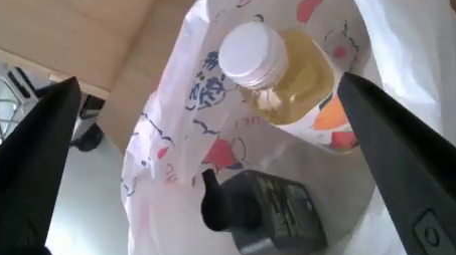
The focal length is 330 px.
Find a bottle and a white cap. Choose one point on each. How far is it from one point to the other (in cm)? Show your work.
Bottle: at (258, 208), depth ≈ 24.8 cm
White cap: at (254, 57), depth ≈ 19.7 cm
Offset across the image ≈ 10.8 cm
Depth offset = 24.8 - 19.7 = 5.1 cm
Distance = √(offset across the image² + depth offset²) = √(10.8² + 5.1²) = 11.9 cm
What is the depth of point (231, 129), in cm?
38.0
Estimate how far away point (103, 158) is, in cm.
190.3
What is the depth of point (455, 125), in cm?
20.3
